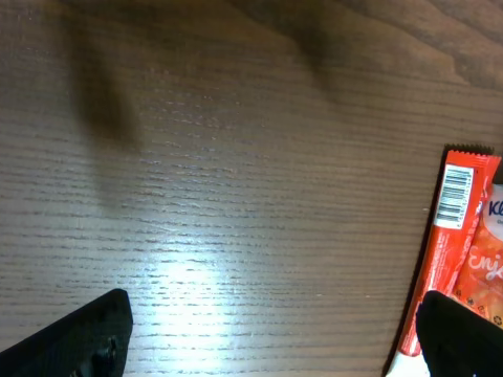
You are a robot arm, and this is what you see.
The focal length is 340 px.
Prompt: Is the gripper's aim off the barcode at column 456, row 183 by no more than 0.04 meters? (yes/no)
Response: no

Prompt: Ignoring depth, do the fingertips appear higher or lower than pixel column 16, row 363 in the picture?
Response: higher

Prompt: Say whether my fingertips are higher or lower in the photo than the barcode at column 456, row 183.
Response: lower

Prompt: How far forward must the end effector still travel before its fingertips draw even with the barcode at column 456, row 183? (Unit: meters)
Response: 0.091

